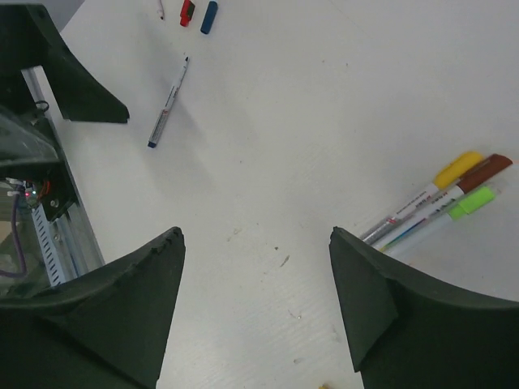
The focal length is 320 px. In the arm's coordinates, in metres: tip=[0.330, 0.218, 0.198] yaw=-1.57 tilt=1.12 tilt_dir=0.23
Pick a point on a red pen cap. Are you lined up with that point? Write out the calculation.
Red pen cap: pixel (496, 162)
Going straight down, the gripper lands at: (339, 245)
Offset right in the image ≈ 0.133 m
Offset up in the image ≈ 0.064 m
Image right, in the arm's axes = (cos(yaw), sin(yaw)) = (cos(-1.57), sin(-1.57)) = (0.001, -1.000)
Image up, in the arm's axes = (-sin(yaw), cos(yaw)) = (1.000, 0.001)
Move = offset right × image right + offset up × image up = 0.133 × (0.001, -1.000) + 0.064 × (1.000, 0.001) = (0.064, -0.133) m
Target = tip + move = (0.330, 0.218) + (0.064, -0.133) = (0.394, 0.085) m
Distance to move = √(0.064² + (-0.133)²) = 0.148 m
Lined up (within 0.02 m)? 0.148 ≥ 0.02, so no
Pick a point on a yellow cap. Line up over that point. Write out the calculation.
Yellow cap: pixel (469, 158)
Going straight down, the gripper lands at: (339, 245)
Offset right in the image ≈ 0.115 m
Offset up in the image ≈ 0.071 m
Image right, in the arm's axes = (cos(yaw), sin(yaw)) = (cos(-1.57), sin(-1.57)) = (0.001, -1.000)
Image up, in the arm's axes = (-sin(yaw), cos(yaw)) = (1.000, 0.001)
Move = offset right × image right + offset up × image up = 0.115 × (0.001, -1.000) + 0.071 × (1.000, 0.001) = (0.071, -0.115) m
Target = tip + move = (0.330, 0.218) + (0.071, -0.115) = (0.401, 0.103) m
Distance to move = √(0.071² + (-0.115)²) = 0.135 m
Lined up to begin with (within 0.02 m)? 0.135 ≥ 0.02, so no
